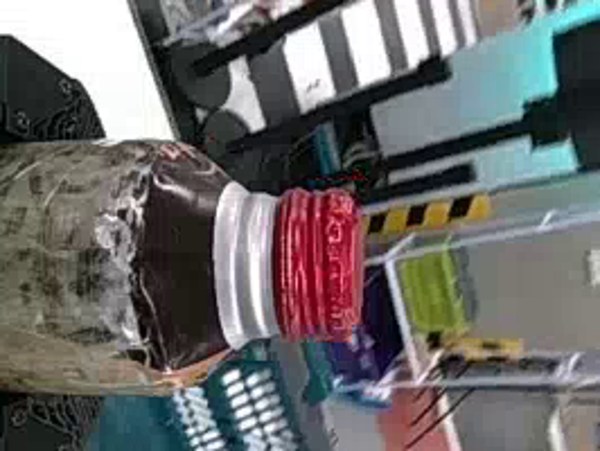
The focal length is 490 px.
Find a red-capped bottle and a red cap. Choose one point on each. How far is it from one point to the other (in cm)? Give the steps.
Red-capped bottle: pixel (91, 264), depth ≈ 11.4 cm
Red cap: pixel (319, 253), depth ≈ 12.5 cm
Offset across the image ≈ 5.4 cm
Depth offset = 12.5 − 11.4 = 1.1 cm
Straight-line distance = √(offset across the image² + depth offset²) = √(5.4² + 1.1²) = 5.5 cm
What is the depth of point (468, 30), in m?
5.238
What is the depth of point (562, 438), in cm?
306.6
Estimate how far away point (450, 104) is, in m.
1.925
